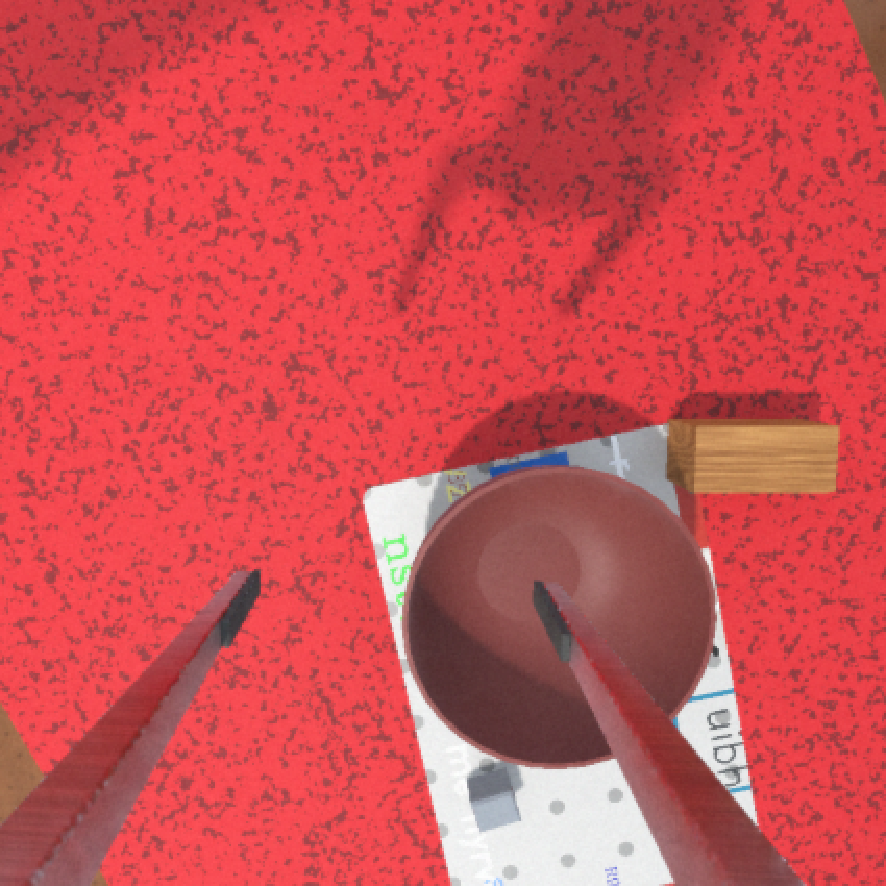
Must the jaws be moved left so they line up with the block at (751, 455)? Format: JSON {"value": false}
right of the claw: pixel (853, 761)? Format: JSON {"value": true}
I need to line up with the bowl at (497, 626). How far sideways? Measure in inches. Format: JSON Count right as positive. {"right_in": 2.4}
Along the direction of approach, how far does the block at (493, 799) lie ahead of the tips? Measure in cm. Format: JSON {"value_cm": 13.9}
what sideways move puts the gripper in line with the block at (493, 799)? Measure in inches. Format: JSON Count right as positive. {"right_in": 2.3}
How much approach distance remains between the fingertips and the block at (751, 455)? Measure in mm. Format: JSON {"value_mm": 137}
